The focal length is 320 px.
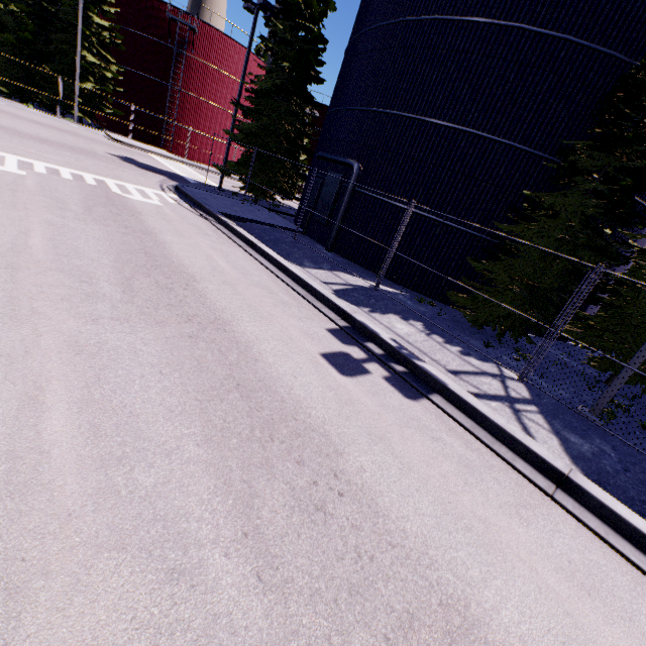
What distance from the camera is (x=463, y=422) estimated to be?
5.50 meters

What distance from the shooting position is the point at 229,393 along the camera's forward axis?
13.9 feet

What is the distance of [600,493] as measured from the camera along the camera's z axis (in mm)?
4602

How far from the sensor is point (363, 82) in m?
14.0

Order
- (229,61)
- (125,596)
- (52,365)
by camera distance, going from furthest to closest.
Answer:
(229,61), (52,365), (125,596)

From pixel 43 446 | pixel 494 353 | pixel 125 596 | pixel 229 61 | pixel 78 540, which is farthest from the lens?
pixel 229 61

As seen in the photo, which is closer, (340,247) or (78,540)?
(78,540)

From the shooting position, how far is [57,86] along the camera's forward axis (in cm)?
2947

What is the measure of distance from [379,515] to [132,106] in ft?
127

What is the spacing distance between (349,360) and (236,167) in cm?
1746

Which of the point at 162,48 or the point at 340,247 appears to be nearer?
the point at 340,247

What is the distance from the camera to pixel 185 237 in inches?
382

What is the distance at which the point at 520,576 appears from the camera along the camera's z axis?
3.28 m

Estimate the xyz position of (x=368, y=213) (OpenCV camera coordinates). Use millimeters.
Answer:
(1988, -4742, 13984)

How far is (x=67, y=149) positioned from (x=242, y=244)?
12.6m

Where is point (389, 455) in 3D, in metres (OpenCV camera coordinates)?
(0.86, 1.73, 4.22)

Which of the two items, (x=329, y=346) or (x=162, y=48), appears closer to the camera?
(x=329, y=346)

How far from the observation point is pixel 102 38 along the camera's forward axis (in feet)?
91.2

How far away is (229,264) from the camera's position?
8.87 metres

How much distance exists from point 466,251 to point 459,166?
3.15 m

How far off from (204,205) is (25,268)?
9.67 meters

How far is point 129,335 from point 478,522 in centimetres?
509

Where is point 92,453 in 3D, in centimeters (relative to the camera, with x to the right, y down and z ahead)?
(-207, 117, 290)
